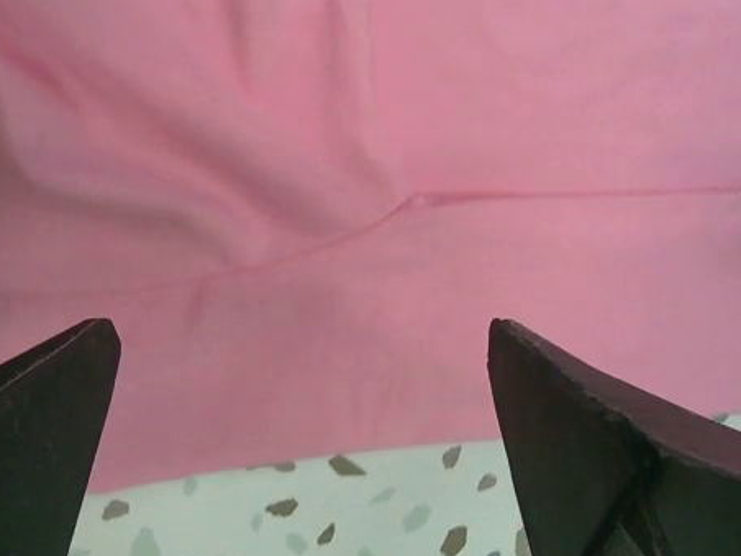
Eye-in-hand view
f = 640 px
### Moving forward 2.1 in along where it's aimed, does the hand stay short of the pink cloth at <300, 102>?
yep

